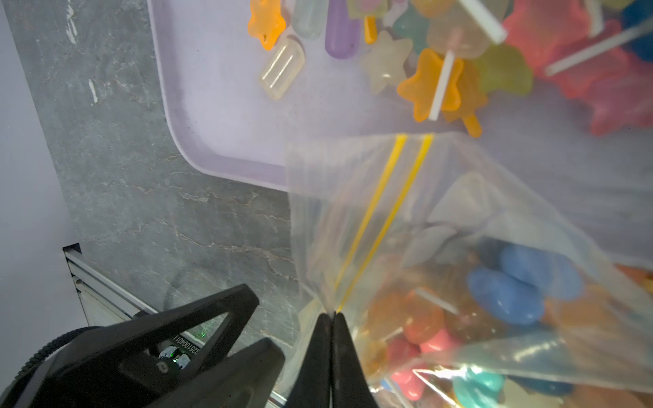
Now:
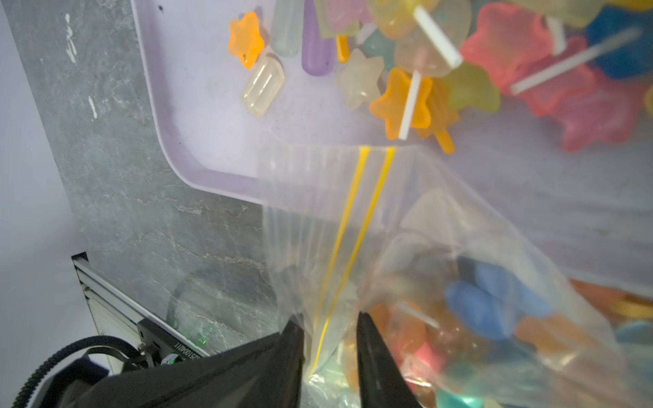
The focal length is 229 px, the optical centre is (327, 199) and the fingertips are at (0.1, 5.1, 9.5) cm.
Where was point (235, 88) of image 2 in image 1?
[251, 71]
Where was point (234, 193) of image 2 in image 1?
[249, 179]
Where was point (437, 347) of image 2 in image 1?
[455, 332]
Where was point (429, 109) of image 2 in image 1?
[459, 91]
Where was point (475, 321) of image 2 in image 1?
[496, 306]
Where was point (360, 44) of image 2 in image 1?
[387, 25]
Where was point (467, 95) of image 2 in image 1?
[498, 77]
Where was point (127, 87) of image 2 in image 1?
[132, 70]
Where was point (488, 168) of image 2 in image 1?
[513, 152]
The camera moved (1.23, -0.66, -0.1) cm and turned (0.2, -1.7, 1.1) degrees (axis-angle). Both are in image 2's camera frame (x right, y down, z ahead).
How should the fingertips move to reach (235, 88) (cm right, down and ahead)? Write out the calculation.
In image 1: (251, 71)
Lens distortion: small
Without the rotation = (251, 71) rotated by (-0.2, 1.7, -1.1) degrees = (256, 75)
Disparity in x = 256 - 235 = 21 px
Pixels from centre = 256 - 327 = -71 px
Depth = (focal length · move right - pixels from centre · move ahead) / disparity = (229 · 1.23 - (-71) · (-0.1)) / 21 = (281.67 - 7.1) / 21 = 274.57 / 21 = 13.1 cm
Right of the camera ≈ -5.3 cm
Down from the camera ≈ -5.9 cm
Offset = (right, down, depth) - fingertips = (-5.3, -5.9, 13.1) - (0.1, 5.1, 9.5) = (-5.4, -11.0, 3.6) cm
Would the fingertips close on that exact spot? no
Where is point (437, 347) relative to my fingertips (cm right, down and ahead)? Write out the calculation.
In image 1: (455, 332)
Lens distortion: small
Without the rotation = (455, 332) rotated by (-0.2, 1.7, -1.1) degrees = (467, 333)
Disparity in x = 467 - 437 = 30 px
Pixels from centre = 467 - 327 = 140 px
Depth = (focal length · move right - pixels from centre · move ahead) / disparity = (229 · 1.23 - 140 · (-0.1)) / 30 = (281.67 - (-14)) / 30 = 295.67 / 30 = 9.9 cm
Right of the camera ≈ 4.8 cm
Down from the camera ≈ 6.0 cm
Offset = (right, down, depth) - fingertips = (4.8, 6.0, 9.9) - (0.1, 5.1, 9.5) = (4.7, 0.9, 0.4) cm
Would the fingertips close on that exact spot? maybe
